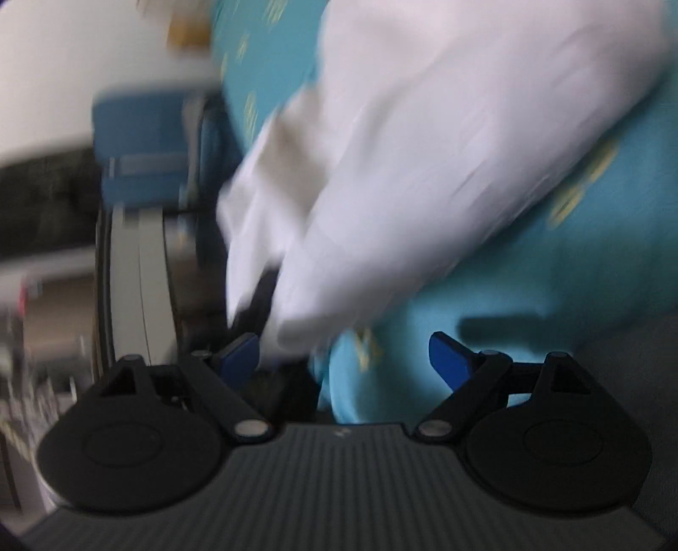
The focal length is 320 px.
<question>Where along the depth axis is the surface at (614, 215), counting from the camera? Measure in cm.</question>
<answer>Roughly 8.8 cm from the viewpoint.</answer>
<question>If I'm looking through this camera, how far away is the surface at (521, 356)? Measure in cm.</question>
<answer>13.6 cm.</answer>
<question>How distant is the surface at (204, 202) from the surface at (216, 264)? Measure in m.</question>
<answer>It comes to 0.403 m.</answer>
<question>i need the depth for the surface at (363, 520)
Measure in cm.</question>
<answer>The surface at (363, 520) sits about 3.5 cm away.</answer>
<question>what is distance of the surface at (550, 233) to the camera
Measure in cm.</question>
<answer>Estimated at 11.6 cm.</answer>
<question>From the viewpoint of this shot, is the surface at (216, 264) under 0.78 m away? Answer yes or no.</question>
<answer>no</answer>
